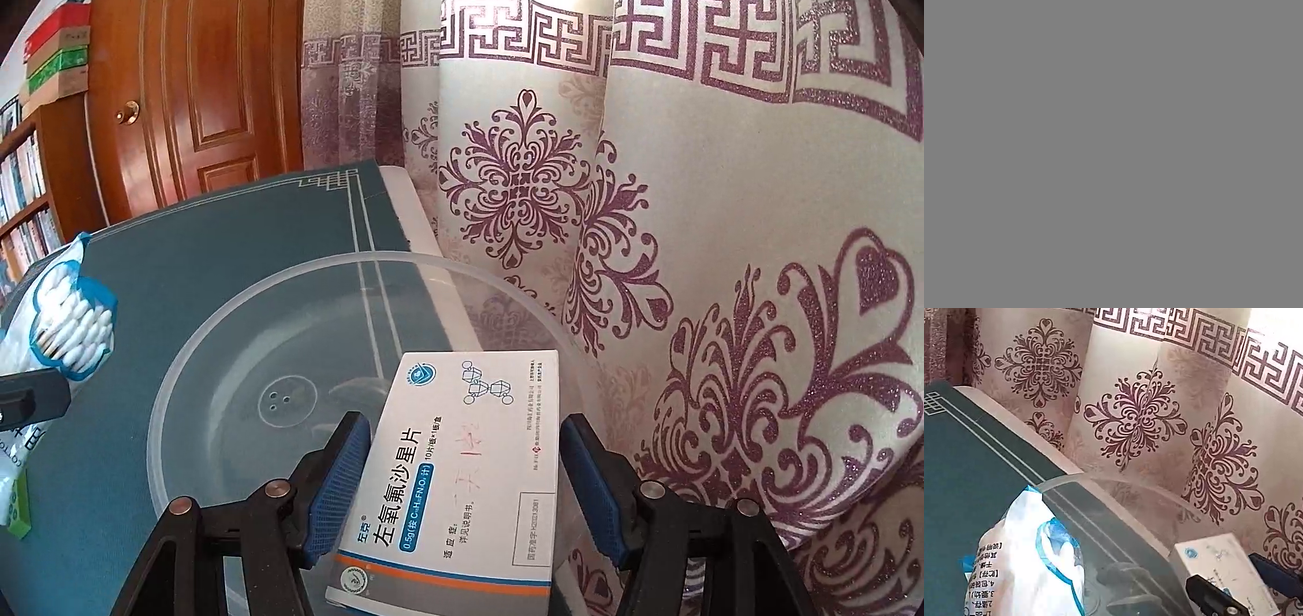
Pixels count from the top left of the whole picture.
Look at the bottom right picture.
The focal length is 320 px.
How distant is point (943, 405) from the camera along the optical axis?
41.1cm

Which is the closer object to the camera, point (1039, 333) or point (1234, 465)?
point (1234, 465)

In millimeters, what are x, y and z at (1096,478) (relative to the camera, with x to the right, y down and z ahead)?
(-17, 16, 309)

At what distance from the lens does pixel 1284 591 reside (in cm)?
21.3

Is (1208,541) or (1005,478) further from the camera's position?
(1005,478)

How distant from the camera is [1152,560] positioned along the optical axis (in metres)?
0.285

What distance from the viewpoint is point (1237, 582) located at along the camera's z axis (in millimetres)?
213

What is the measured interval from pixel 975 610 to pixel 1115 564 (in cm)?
19.1

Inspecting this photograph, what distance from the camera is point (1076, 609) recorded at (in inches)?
3.61

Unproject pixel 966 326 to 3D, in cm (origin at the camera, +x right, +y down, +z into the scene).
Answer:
(-25.3, -27.8, 54.0)

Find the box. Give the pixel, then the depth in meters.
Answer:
[1226,572], 0.217 meters

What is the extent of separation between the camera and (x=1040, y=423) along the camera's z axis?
525mm

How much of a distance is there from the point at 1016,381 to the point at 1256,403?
1.109 ft

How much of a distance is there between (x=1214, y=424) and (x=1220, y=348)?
9.4 centimetres

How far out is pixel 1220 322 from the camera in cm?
31.8

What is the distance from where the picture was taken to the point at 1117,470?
0.384 m

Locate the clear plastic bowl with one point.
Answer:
(1136, 598)

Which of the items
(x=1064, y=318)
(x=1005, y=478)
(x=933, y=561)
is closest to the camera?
(x=933, y=561)

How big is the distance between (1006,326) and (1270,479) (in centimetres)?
37.5
